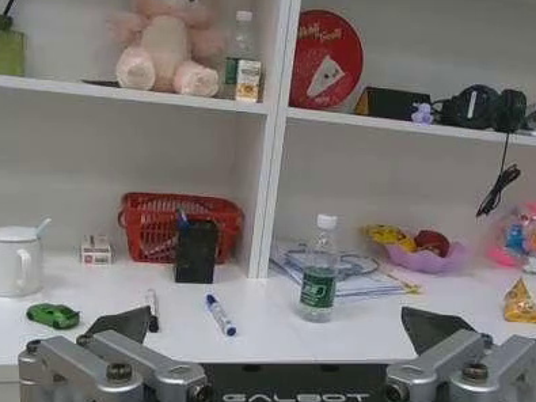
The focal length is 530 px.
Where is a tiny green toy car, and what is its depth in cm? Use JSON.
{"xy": [60, 317], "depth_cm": 75.4}
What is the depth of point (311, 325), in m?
0.88
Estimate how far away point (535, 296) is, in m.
1.16
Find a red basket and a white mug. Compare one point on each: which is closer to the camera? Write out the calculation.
Red basket: at (147, 215), depth ≈ 103.8 cm
White mug: at (15, 258), depth ≈ 83.0 cm
Compare the depths: 83.0 < 103.8
Closer: white mug
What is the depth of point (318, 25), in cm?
116.5
